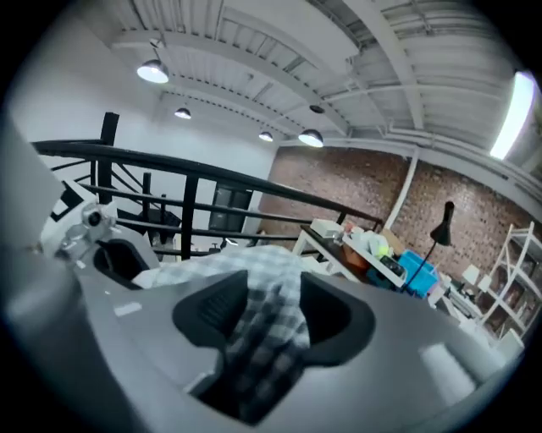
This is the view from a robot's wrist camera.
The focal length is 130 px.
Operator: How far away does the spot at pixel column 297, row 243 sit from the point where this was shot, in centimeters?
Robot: 95.7 cm
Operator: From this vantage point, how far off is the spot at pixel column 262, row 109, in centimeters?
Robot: 344.8 cm
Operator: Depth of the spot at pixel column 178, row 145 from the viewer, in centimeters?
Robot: 420.0 cm
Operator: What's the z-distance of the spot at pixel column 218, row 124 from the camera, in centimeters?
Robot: 449.8 cm
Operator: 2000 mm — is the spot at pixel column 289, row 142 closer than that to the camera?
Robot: nope
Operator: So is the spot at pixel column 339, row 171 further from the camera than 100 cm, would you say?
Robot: yep
